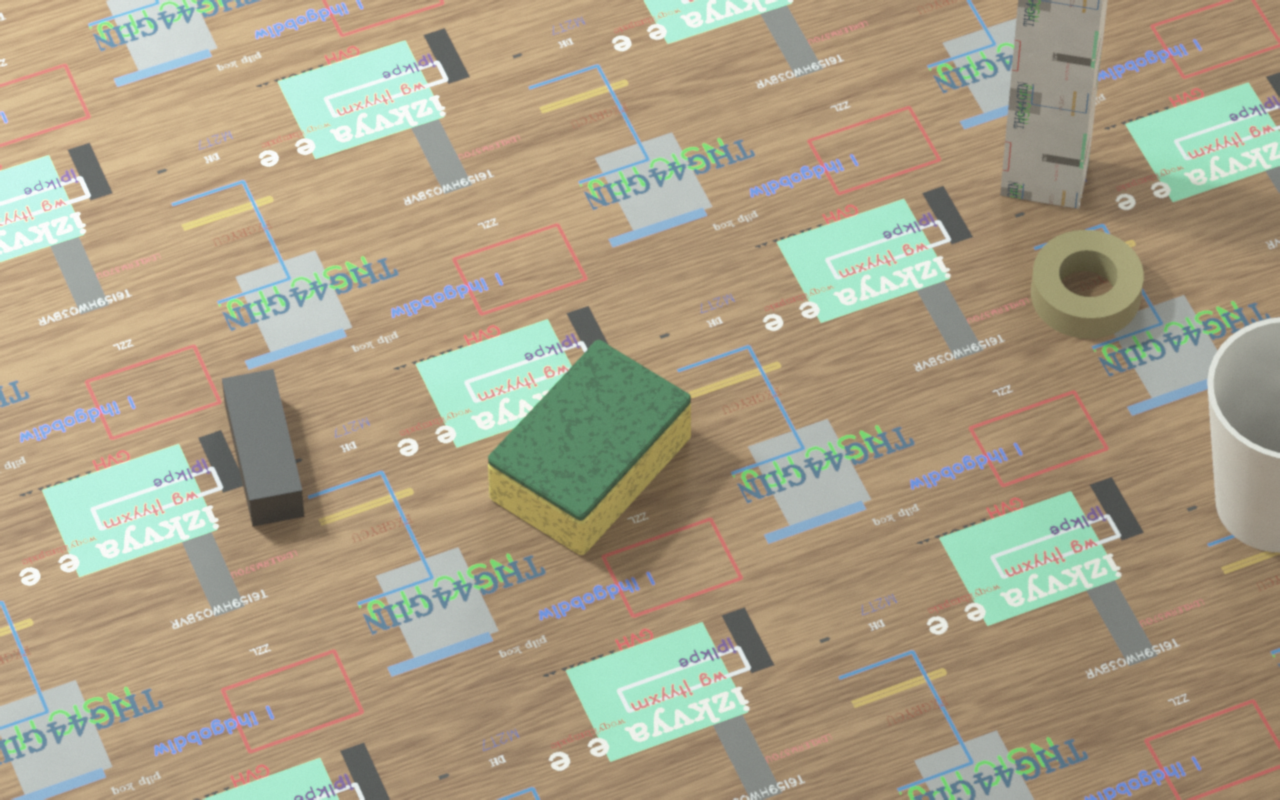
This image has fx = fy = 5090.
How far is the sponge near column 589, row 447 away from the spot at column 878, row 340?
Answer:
0.2 m
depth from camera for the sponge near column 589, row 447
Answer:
2.7 m
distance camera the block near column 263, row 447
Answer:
2.7 m
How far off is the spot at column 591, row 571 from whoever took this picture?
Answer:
2.7 m
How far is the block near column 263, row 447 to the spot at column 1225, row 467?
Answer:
0.5 m
